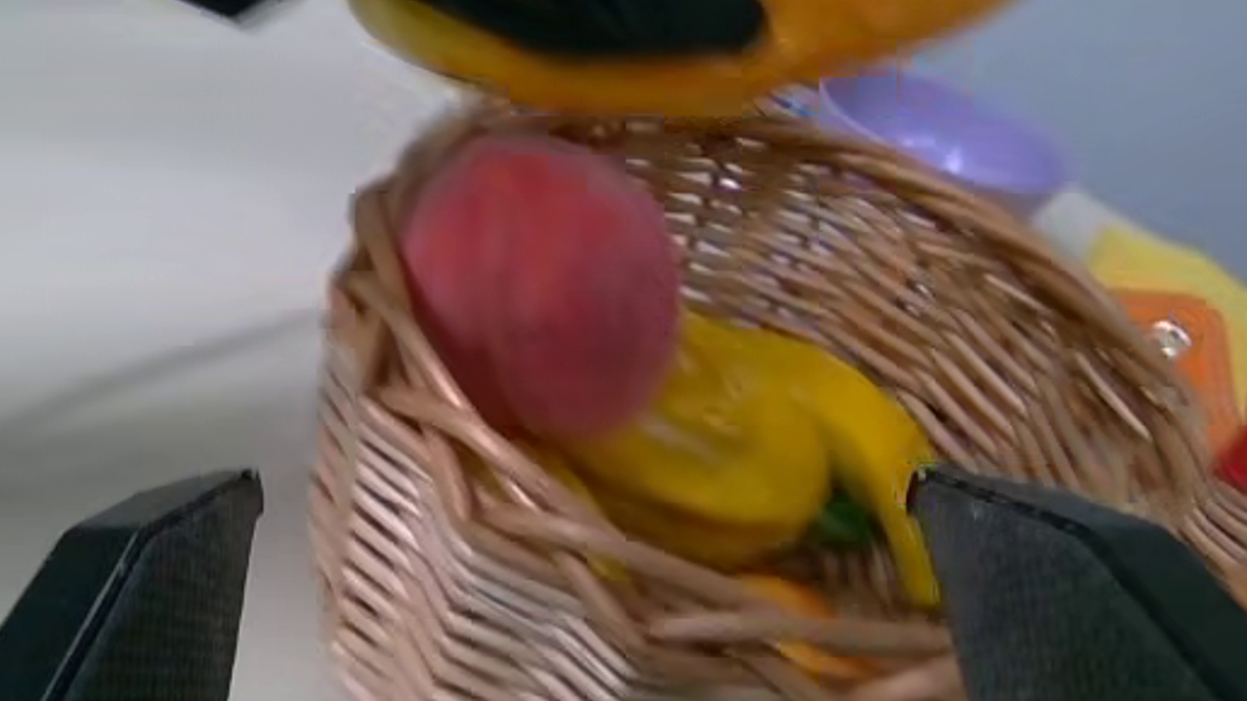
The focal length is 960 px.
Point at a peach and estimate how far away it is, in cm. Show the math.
Position in the image: (544, 276)
Endpoints: (542, 138), (542, 433)
Apparent span = 433 − 138 = 295 px
True span ≈ 6.2 cm
Distance = focal length × true span ÷ apparent span = 960 × 6.2 ÷ 295 = 20.2 cm
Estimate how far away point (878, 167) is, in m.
0.270
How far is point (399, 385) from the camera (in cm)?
16.6
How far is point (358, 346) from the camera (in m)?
0.174
